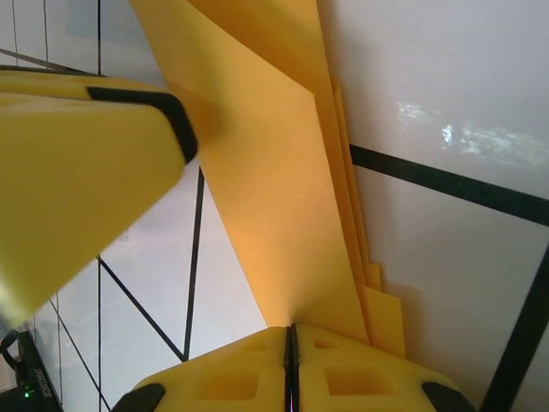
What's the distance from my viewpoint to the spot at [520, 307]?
6.0 cm
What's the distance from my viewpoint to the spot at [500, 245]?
6.2 cm
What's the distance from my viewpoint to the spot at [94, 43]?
18.7 cm
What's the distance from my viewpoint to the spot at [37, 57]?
27.3 cm
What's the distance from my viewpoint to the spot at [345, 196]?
7.8 cm
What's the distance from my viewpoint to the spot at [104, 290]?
21.9 cm
